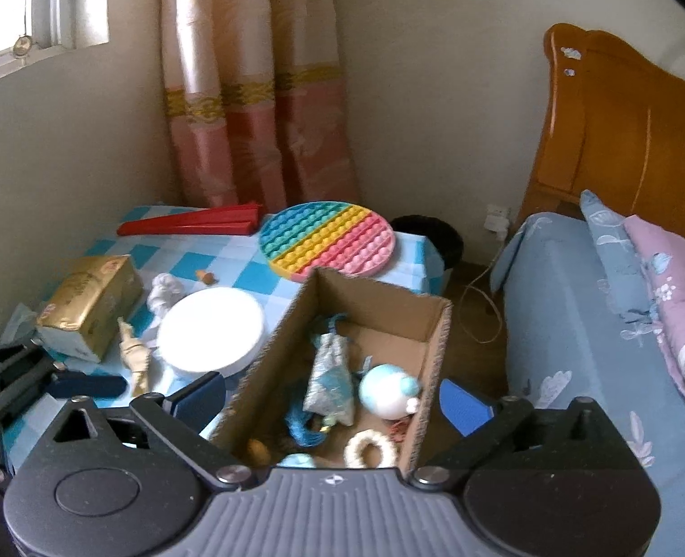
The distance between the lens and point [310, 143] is 32.7 inches.
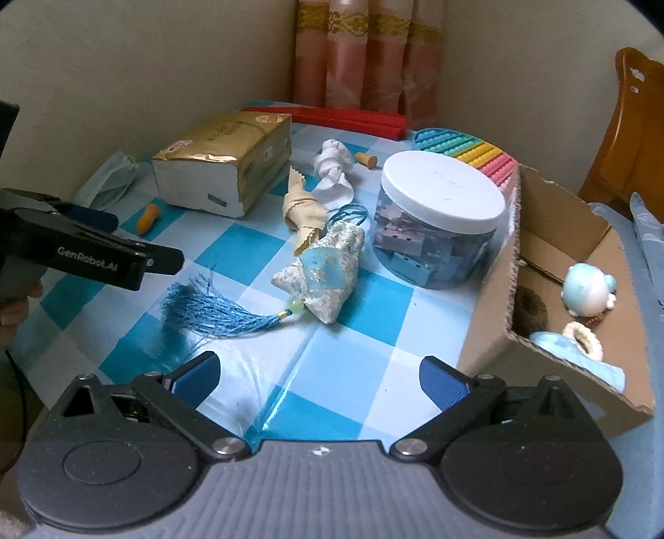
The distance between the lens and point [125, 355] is 6.4 inches.
